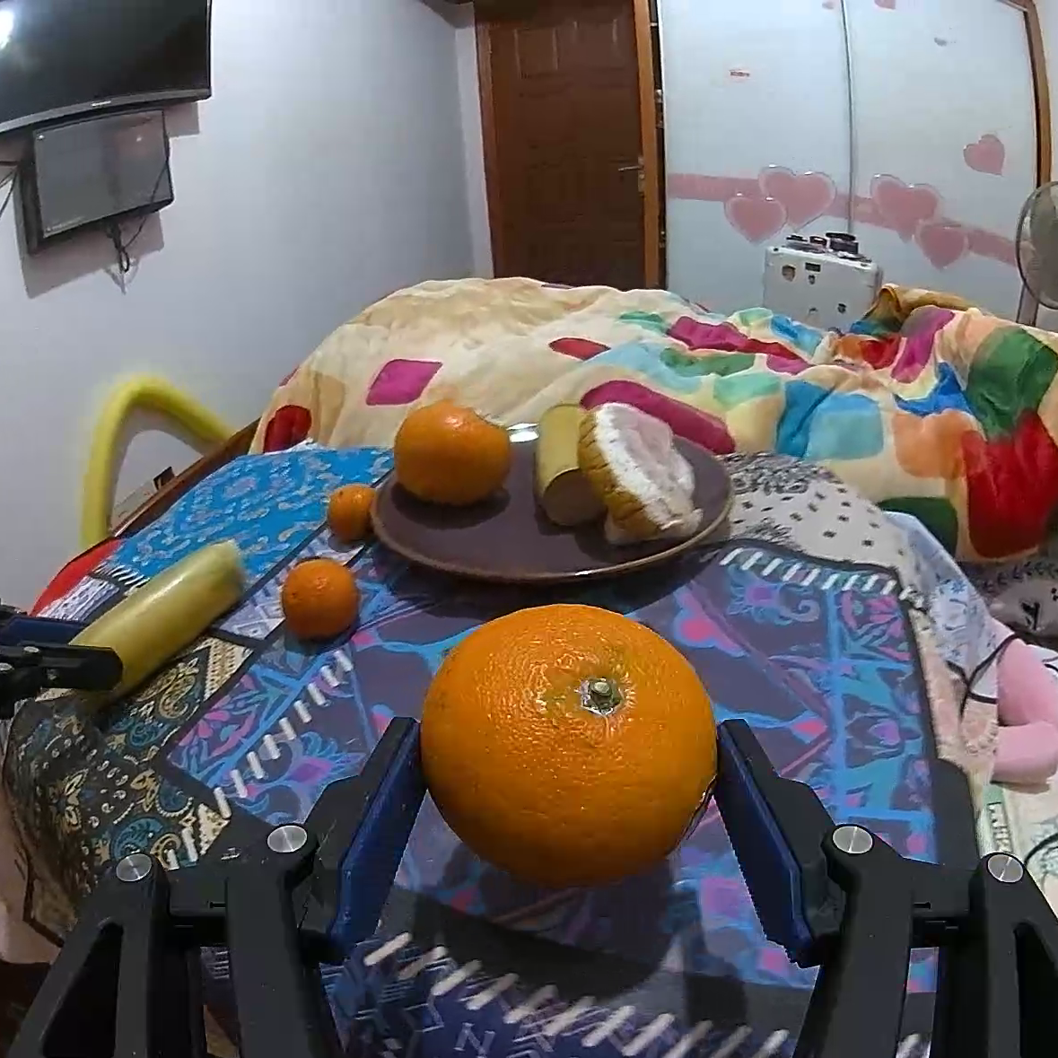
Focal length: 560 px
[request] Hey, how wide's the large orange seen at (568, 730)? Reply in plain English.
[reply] It measures about 0.058 m.
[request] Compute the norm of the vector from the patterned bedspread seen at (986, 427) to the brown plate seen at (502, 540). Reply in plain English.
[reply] They're about 0.582 m apart.
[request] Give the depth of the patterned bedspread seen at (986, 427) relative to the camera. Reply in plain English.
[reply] I'd estimate 0.483 m.
